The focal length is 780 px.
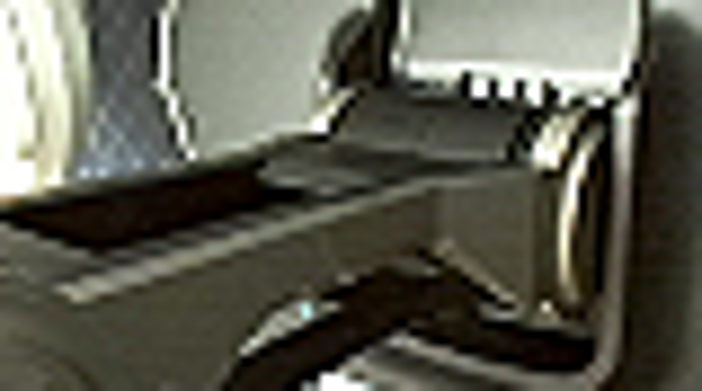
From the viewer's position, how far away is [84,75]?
687 millimetres

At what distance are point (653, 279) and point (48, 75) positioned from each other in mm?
500

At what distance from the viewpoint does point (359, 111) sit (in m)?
0.535

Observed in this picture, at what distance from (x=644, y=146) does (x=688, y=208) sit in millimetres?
44

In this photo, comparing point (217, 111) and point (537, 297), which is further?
point (217, 111)

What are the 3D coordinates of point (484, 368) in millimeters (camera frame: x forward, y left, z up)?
(542, -87, -114)

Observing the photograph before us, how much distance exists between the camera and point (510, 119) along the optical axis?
0.472 metres

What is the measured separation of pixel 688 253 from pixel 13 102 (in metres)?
0.552

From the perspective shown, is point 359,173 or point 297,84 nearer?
point 359,173

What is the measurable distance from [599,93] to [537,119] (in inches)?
3.58

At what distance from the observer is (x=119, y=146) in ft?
4.068

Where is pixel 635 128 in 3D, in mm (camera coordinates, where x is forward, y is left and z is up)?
(460, -161, 39)

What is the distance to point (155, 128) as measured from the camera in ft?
3.883

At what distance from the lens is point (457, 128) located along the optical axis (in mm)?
486

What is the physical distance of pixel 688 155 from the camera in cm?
48.0

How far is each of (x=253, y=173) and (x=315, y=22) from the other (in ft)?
0.636

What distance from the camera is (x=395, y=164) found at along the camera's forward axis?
454mm

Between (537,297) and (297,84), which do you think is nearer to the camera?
(537,297)

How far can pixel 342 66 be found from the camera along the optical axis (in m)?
0.567

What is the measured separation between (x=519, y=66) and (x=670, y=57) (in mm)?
109

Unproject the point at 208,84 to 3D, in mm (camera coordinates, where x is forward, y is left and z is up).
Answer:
(678, 127, 99)
